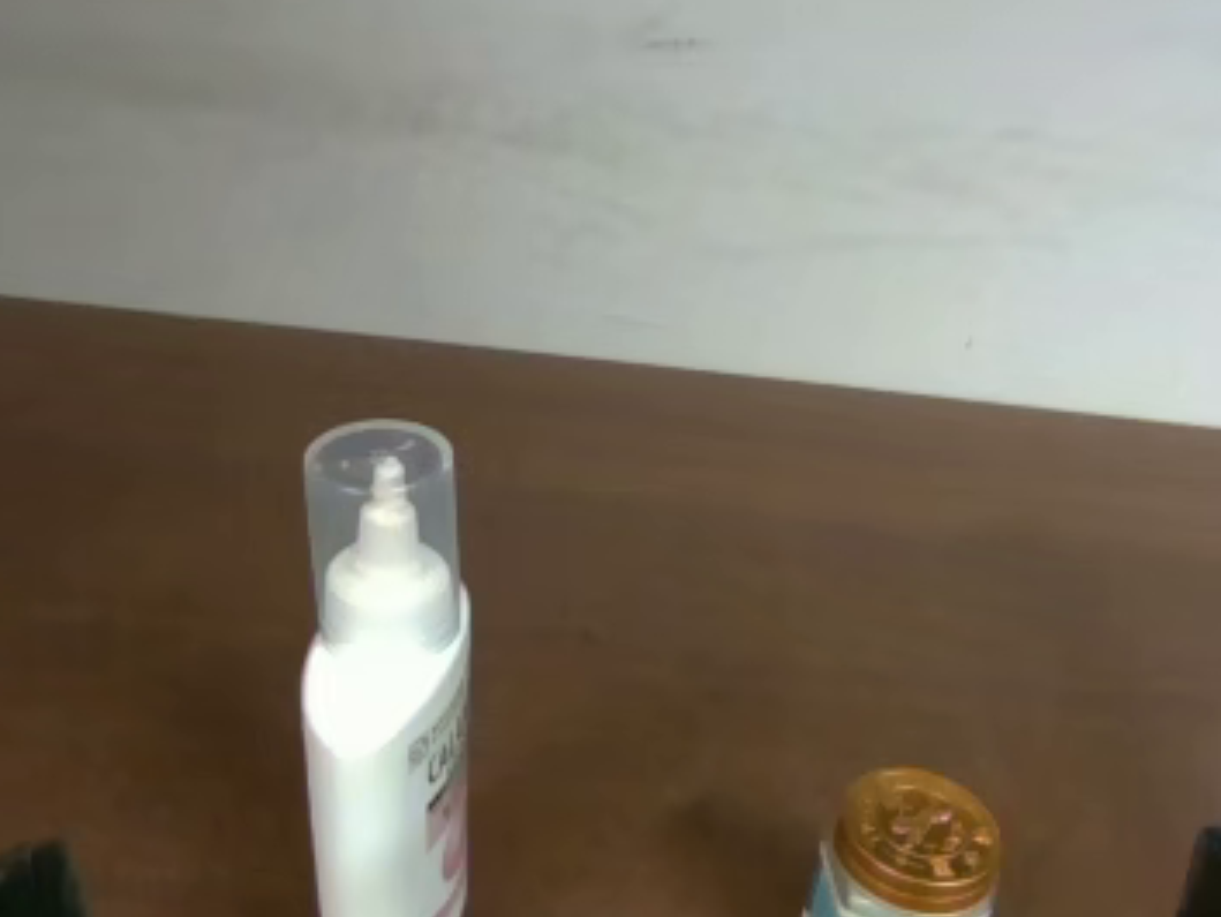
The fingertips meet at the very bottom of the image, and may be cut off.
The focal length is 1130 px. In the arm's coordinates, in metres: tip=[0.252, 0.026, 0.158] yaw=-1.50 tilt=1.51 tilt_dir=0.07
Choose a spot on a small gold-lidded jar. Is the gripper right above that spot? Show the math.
Small gold-lidded jar: at (897, 915)
Going straight down, the gripper lands: below the picture
Error right in the picture ≈ 0.073 m
Error up in the picture ≈ 0.115 m
Picture right, in the arm's axes = (cos(yaw), sin(yaw)) = (cos(-1.50), sin(-1.50)) = (0.071, -0.997)
Picture up, in the arm's axes = (-sin(yaw), cos(yaw)) = (0.997, 0.071)
Move = error right * picture right + error up * picture up = 0.073 * (0.071, -0.997) + 0.115 * (0.997, 0.071) = (0.120, -0.065) m
Target = tip + move = (0.252, 0.026) + (0.120, -0.065) = (0.372, -0.039) m
Length of the move = sqrt(0.120^2 + (-0.065)^2) = 0.136 m
Lined up (within 0.02 m)? 0.136 >= 0.02, so no
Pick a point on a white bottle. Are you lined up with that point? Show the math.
White bottle: at (389, 652)
Going straight down, the gripper lands: below the picture
Error right in the picture ≈ -0.045 m
Error up in the picture ≈ 0.114 m
Picture right, in the arm's axes = (cos(yaw), sin(yaw)) = (cos(-1.50), sin(-1.50)) = (0.071, -0.997)
Picture up, in the arm's axes = (-sin(yaw), cos(yaw)) = (0.997, 0.071)
Move = error right * picture right + error up * picture up = -0.045 * (0.071, -0.997) + 0.114 * (0.997, 0.071) = (0.110, 0.053) m
Target = tip + move = (0.252, 0.026) + (0.110, 0.053) = (0.362, 0.079) m
Length of the move = sqrt(0.110^2 + 0.053^2) = 0.122 m
Lined up (within 0.02 m)? 0.122 >= 0.02, so no
